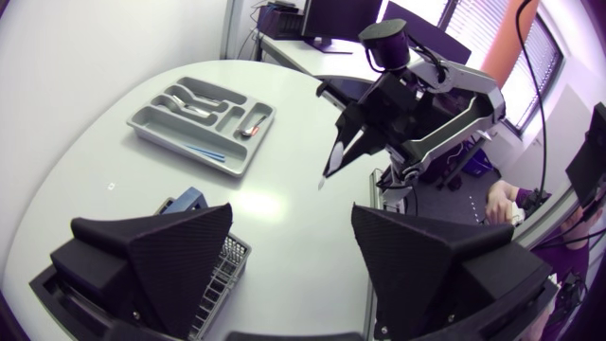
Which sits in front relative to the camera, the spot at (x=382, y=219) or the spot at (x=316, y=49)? the spot at (x=382, y=219)
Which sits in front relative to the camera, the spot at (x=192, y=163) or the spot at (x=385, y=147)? the spot at (x=385, y=147)
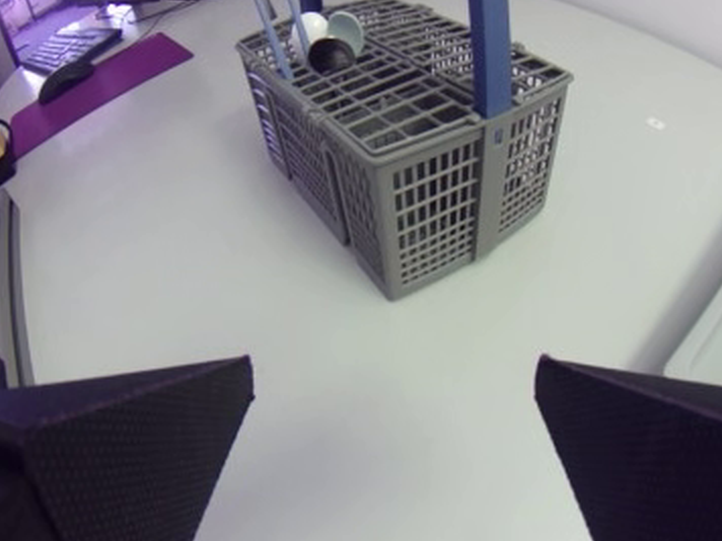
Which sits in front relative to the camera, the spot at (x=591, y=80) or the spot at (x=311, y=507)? the spot at (x=311, y=507)
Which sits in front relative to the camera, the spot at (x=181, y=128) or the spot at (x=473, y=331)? the spot at (x=473, y=331)
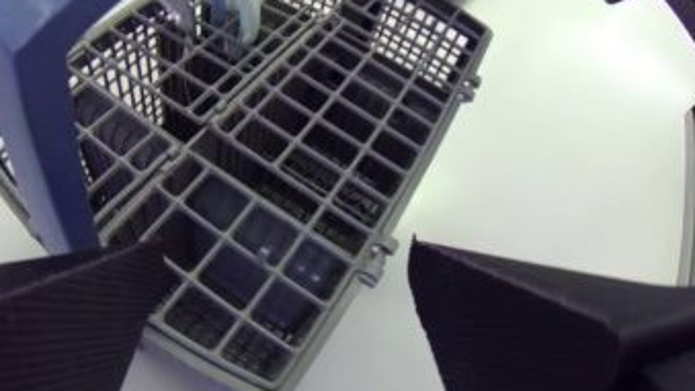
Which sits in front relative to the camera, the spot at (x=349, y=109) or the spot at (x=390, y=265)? the spot at (x=349, y=109)
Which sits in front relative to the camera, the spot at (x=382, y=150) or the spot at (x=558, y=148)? the spot at (x=382, y=150)
